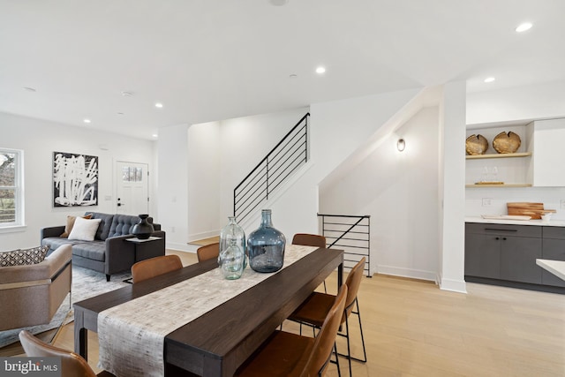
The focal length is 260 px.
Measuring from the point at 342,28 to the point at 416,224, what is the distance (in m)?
3.26

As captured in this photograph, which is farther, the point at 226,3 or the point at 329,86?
the point at 329,86

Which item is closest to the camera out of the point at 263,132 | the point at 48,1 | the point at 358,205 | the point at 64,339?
the point at 48,1

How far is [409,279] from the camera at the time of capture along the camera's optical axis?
412cm

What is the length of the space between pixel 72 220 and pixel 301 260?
479cm

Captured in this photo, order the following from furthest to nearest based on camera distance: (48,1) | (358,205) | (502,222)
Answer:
(358,205), (502,222), (48,1)

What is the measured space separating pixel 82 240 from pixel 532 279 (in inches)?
263

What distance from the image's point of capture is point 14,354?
215 centimetres

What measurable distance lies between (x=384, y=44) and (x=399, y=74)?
74 cm

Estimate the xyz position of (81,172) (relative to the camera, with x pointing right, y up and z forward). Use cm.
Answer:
(-472, 37, 619)

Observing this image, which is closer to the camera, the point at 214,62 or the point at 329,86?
the point at 214,62

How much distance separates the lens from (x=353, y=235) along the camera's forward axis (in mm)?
4855

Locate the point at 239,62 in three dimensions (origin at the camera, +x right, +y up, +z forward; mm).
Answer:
(-480, 1415, 2947)

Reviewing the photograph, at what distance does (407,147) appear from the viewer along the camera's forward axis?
14.3 feet

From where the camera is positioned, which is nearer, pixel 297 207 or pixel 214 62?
pixel 214 62

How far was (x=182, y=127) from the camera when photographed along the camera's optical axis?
580 cm

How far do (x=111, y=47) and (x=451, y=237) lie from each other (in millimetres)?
4543

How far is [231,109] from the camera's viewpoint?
4.68m

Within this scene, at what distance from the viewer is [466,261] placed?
377cm

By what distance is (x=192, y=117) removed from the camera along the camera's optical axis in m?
5.27

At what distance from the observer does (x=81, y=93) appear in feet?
12.9

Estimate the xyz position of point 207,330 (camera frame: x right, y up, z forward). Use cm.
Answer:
(-29, -54, 100)

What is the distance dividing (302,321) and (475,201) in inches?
150
